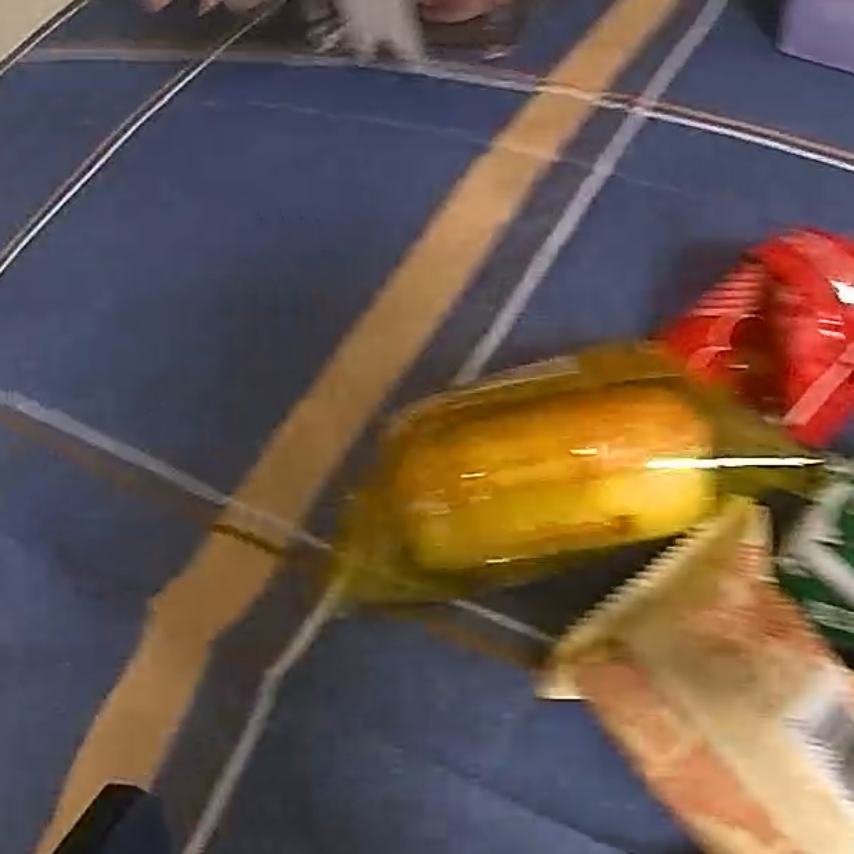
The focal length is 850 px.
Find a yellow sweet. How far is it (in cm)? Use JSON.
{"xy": [609, 468], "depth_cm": 18.8}
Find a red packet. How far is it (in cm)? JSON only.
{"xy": [809, 330], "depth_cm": 19.8}
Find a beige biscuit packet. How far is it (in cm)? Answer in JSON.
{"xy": [771, 749], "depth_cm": 16.3}
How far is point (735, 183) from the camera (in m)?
0.286
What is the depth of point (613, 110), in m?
0.313
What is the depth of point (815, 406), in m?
0.197
